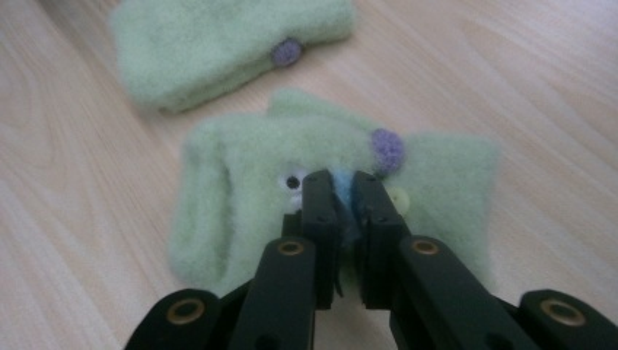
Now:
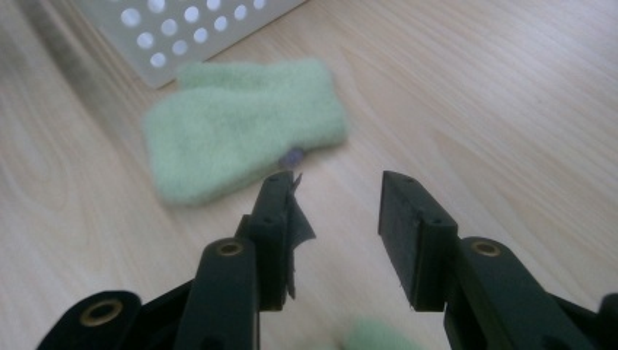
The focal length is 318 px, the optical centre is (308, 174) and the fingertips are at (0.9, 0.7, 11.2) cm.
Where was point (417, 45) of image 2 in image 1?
out of view
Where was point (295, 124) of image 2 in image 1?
[289, 8]
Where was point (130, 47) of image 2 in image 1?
out of view
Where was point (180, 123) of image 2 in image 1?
[151, 13]
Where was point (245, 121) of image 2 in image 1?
[229, 7]
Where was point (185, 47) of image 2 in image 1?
out of view
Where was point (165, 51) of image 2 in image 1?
out of view
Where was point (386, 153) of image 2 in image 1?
[402, 47]
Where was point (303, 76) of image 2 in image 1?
out of view
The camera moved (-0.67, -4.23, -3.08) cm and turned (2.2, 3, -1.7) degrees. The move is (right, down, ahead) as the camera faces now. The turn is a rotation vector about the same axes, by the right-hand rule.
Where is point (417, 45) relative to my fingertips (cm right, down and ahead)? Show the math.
Match in image 1: out of view, so can't triangulate
Depth by eye ≈ 21.8 cm
Right of the camera = (x - centre x) · depth / focal length = (417 - 308) · 21.8 / 318 = 7.5 cm
Down from the camera = (y - centre y) · depth / focal length = (45 - 174) · 21.8 / 318 = -8.8 cm
Offset = (right, down, depth) - fingertips = (7.5, -8.8, 21.8) - (0.9, 0.7, 11.2) = (6.6, -9.5, 10.6) cm
Would closing now pinch that exact spot? no
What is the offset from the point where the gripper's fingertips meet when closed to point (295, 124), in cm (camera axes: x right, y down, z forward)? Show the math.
Match in image 1: (289, 8)
Lens distortion: small
Corrected for the turn = (289, 8) rotated by (-2.2, -3, 1.7) degrees = (277, 22)
Parallax in y = 22 - 124 = -102 px
Pixels from centre = 22 - 174 = -152 px
Depth = (focal length · move down - pixels from centre · move ahead) / parallax = (318 · (-4.23) - (-152) · (-3.08)) / (-102) = (-1345.14 - 468.16) / (-102) = -1813.3 / (-102) = 17.8 cm
Right of the camera = (x - centre x) · depth / focal length = (295 - 308) · 17.8 / 318 = -0.7 cm
Down from the camera = (y - centre y) · depth / focal length = (124 - 174) · 17.8 / 318 = -2.8 cm
Offset = (right, down, depth) - fingertips = (-0.7, -2.8, 17.8) - (0.9, 0.7, 11.2) = (-1.6, -3.5, 6.6) cm
Would closing now pinch that exact spot? no
